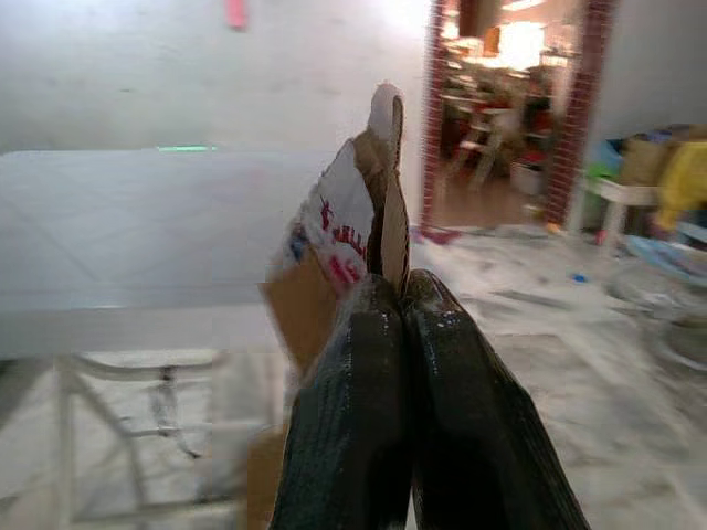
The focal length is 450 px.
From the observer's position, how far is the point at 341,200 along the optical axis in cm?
13.9

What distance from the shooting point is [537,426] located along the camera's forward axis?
63 millimetres

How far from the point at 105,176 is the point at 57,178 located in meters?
0.086

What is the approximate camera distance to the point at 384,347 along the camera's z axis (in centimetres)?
6.6

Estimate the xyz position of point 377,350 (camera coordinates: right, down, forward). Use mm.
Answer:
(4, 13, 65)

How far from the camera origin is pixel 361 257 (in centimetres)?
12.4

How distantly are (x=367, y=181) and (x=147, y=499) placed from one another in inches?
42.70

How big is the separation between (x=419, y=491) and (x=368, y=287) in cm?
3.6

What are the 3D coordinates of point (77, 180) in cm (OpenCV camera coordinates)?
(-51.0, -14.5, 83.3)

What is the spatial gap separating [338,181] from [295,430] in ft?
0.304

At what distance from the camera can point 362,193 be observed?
127 millimetres

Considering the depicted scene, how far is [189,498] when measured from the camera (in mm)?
962

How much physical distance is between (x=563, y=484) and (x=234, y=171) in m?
0.856

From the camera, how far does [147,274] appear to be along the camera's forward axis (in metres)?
0.418

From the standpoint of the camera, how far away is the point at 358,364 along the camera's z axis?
0.063m

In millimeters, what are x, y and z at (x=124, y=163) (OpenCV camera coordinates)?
(-457, -191, 901)

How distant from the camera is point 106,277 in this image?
0.411 metres
